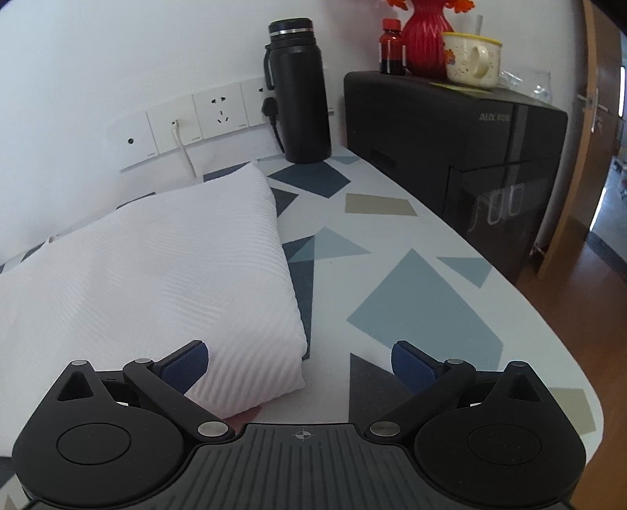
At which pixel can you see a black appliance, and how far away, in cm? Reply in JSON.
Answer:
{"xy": [450, 149], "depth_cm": 28.7}

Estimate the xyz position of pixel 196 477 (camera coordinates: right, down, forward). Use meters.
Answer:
(-0.019, 0.037, 0.042)

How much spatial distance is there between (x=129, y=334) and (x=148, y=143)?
383mm

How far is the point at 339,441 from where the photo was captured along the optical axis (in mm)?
54

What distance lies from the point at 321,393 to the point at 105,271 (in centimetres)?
28.6

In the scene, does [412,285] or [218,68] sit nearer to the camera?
[412,285]

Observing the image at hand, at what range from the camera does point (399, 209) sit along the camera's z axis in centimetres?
33.7

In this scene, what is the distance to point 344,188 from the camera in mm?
392

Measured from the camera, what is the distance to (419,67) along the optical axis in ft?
1.207

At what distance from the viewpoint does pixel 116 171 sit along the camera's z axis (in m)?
0.452

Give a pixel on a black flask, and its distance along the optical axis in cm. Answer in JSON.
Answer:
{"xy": [297, 90], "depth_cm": 39.1}

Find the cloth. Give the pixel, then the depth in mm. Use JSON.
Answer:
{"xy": [176, 274], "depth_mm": 266}

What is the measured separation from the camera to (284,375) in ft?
0.594

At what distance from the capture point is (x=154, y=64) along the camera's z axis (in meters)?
0.362

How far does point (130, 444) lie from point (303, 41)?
18.99 inches

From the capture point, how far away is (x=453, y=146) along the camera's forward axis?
281 mm

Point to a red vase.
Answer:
(426, 35)

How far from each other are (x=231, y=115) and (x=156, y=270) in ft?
1.100

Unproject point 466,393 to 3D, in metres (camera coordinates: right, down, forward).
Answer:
(0.051, 0.037, 0.074)

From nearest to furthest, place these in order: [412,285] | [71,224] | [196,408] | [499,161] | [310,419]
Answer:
[196,408]
[310,419]
[412,285]
[499,161]
[71,224]

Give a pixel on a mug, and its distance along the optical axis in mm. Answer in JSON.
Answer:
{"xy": [470, 59], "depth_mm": 272}

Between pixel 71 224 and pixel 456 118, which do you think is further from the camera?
pixel 71 224
